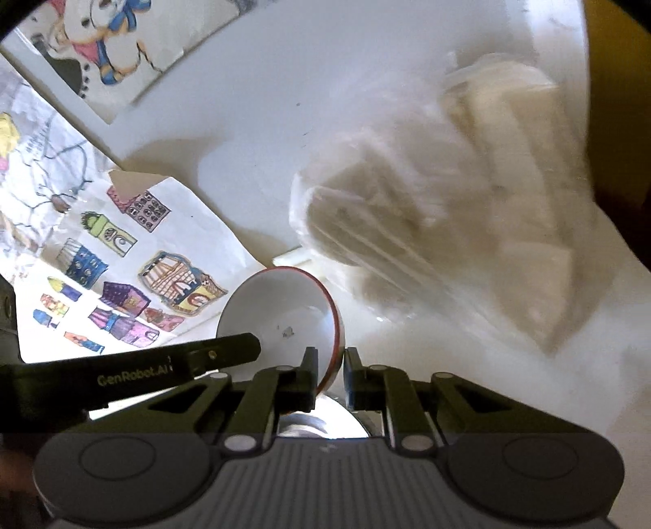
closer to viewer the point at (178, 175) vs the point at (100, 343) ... point at (178, 175)
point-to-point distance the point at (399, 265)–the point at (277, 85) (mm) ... 159
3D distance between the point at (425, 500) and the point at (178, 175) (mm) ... 267
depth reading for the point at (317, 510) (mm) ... 38
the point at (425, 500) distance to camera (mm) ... 38
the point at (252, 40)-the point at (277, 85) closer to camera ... point at (252, 40)
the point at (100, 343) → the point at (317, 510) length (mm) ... 512
